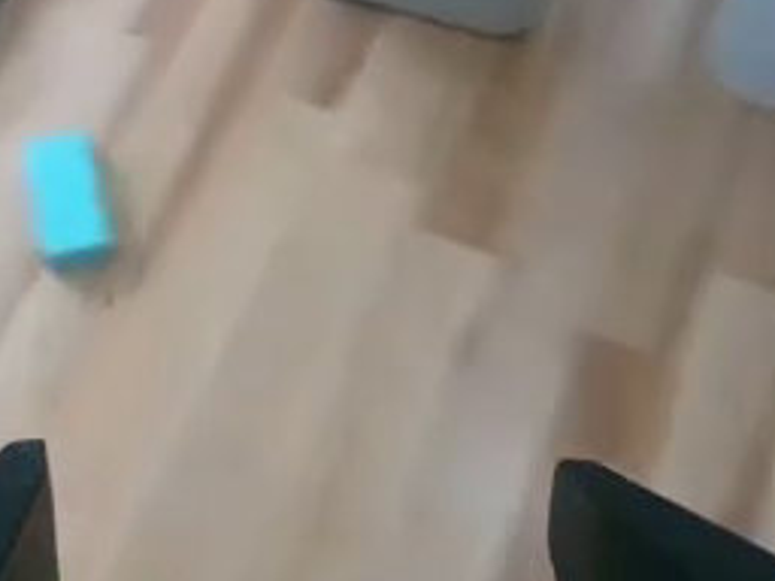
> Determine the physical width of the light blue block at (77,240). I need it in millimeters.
about 32 millimeters
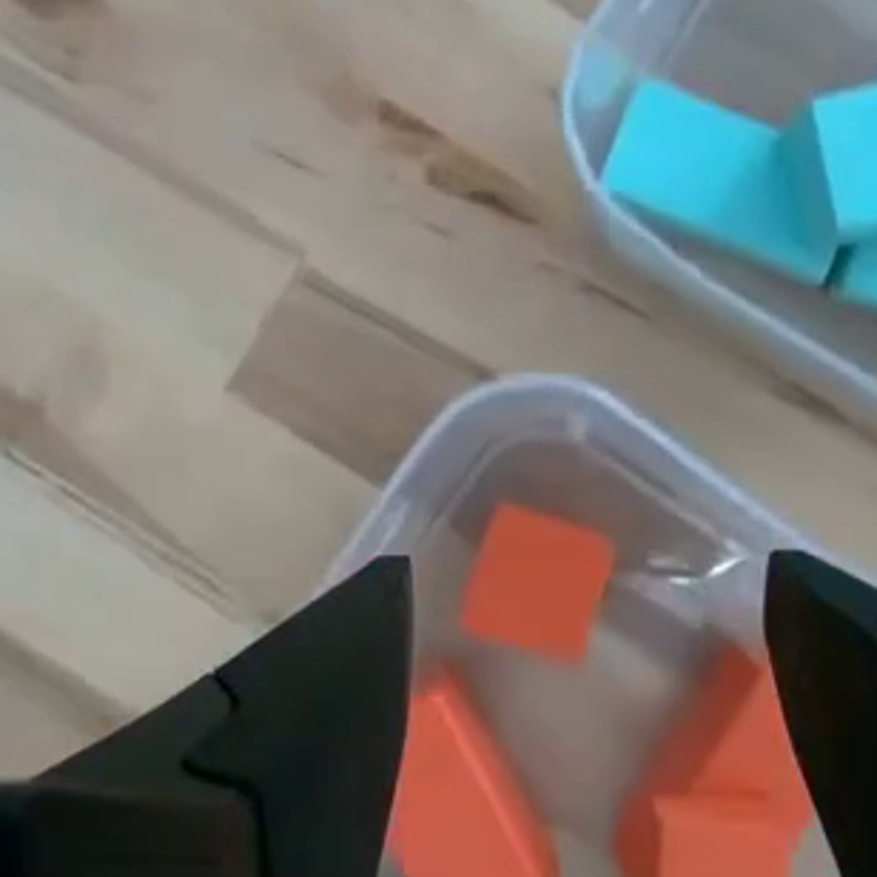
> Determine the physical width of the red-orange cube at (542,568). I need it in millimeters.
about 30 millimeters
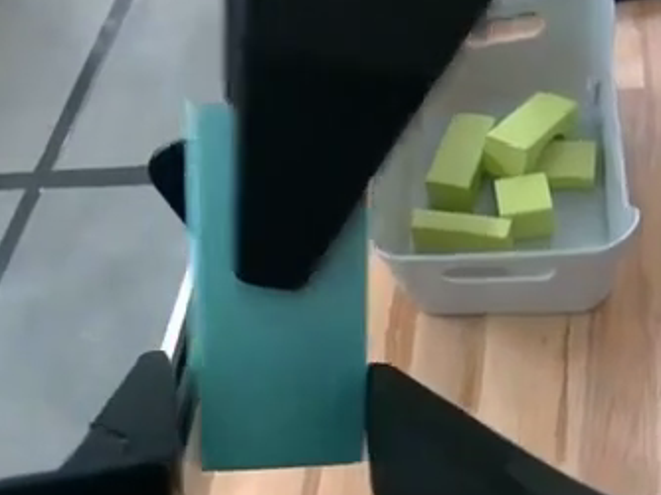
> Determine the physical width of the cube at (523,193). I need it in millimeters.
about 30 millimeters
